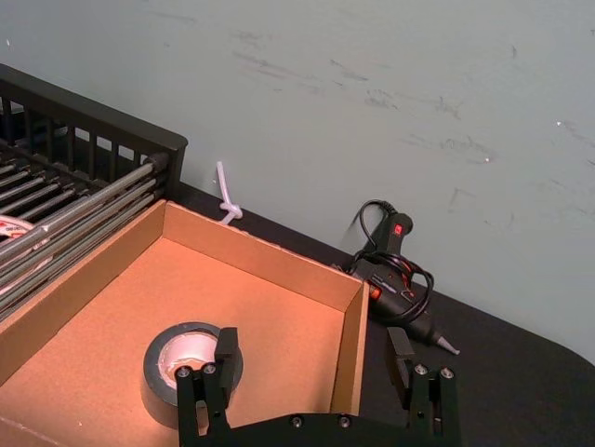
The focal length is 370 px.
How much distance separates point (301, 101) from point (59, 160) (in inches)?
9.63

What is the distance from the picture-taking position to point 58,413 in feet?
0.65

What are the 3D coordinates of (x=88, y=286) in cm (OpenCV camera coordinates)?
(-14.7, 4.0, 25.3)

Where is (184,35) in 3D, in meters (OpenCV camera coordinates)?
(-0.115, -0.193, 0.363)

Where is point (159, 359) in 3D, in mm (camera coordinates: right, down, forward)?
(-82, 77, 214)

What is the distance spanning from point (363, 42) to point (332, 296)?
22.9cm

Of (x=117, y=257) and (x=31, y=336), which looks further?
(x=117, y=257)

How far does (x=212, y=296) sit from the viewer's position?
0.993ft

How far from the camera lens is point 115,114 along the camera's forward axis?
32.5 centimetres

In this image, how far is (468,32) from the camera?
304 mm

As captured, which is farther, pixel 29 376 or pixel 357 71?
pixel 357 71

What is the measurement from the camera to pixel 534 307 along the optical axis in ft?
1.34

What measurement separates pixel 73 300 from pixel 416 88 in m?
0.32

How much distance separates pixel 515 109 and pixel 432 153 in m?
0.08

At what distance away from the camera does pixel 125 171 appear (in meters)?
0.34

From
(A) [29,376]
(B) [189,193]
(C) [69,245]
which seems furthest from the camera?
(B) [189,193]

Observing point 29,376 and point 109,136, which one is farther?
point 109,136

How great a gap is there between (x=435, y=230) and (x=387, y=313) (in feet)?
0.39

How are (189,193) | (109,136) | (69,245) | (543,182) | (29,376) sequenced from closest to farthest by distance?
(29,376)
(69,245)
(109,136)
(543,182)
(189,193)

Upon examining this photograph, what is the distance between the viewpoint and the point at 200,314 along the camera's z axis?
0.28 m

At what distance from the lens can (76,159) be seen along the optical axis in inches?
13.97

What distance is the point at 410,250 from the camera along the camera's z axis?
0.41 meters

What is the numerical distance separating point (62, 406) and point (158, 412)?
5.2 centimetres
